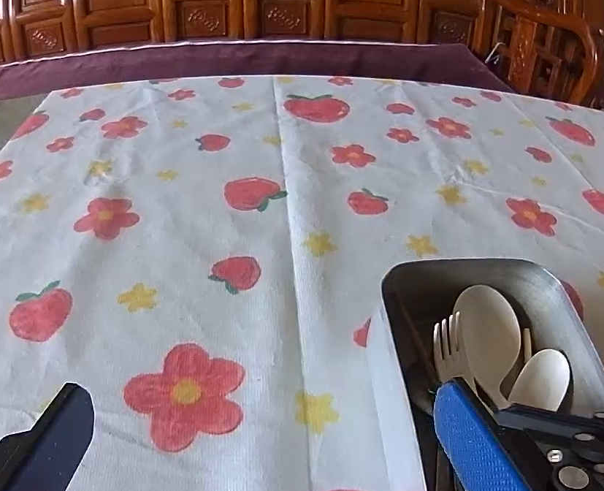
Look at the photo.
Prompt: How far away from the viewer does the spot at pixel 572,340 sit (cm)?
Response: approx. 23.0 centimeters

Prompt: How much farther into the scene does the spot at pixel 115,63 lie than the spot at pixel 198,334 (cm)?
Response: approx. 69.9 centimeters

Prompt: I want the one farther from the camera, the spot at pixel 142,310 or the spot at pixel 279,435.
Response: the spot at pixel 142,310

Prompt: If you stretched a string from the spot at pixel 115,63 straight to the spot at pixel 279,435, how long would it be (cm)?
Response: approx. 102.9 centimeters

Prompt: How far apart are the spot at pixel 576,298 and the spot at pixel 572,340 in real space, point to point (cm)?
Response: approx. 10.6 centimeters

Prompt: Estimate the camera's range to the spot at pixel 576,298. [cm]
Response: approx. 31.5 centimeters

Prompt: distance the spot at pixel 142,310 and the spot at pixel 55,174
[cm]
Response: approx. 22.0 centimeters

Prompt: Could you estimate how far the spot at pixel 55,174 is from the camera (cm)?
Response: approx. 40.3 centimeters

